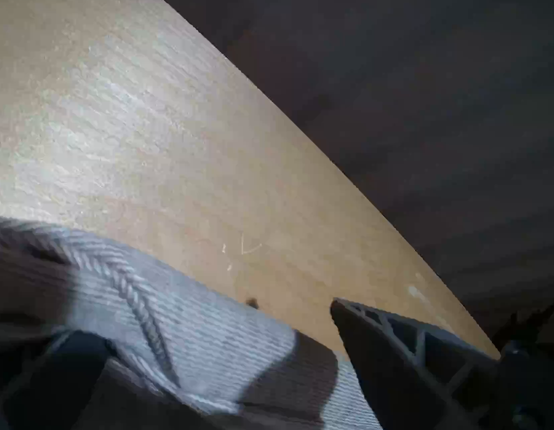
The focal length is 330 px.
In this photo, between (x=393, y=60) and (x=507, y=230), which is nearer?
(x=393, y=60)

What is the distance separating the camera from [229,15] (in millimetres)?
659

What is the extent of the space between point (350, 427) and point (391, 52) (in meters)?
0.69

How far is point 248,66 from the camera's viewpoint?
749 mm

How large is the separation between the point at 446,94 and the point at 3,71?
0.78m

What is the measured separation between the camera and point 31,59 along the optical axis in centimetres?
11.6

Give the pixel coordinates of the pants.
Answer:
(212, 353)

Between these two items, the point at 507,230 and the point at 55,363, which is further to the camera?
the point at 507,230

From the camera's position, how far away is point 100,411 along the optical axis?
0.09m

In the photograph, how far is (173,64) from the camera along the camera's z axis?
0.578ft

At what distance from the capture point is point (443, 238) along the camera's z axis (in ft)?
3.49

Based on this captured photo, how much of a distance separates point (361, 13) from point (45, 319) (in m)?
0.71

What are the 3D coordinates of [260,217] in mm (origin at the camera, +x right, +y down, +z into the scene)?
(-8, 1, 186)

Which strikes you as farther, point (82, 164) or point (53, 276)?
point (82, 164)

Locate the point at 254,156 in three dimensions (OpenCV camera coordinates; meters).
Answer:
(-0.013, -0.036, 0.200)

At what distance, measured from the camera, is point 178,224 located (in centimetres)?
14.5

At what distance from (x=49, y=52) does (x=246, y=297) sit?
148 mm

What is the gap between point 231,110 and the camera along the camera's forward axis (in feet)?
0.65

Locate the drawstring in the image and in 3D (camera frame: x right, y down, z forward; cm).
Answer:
[138,301], at (-4.1, 2.6, 9.1)
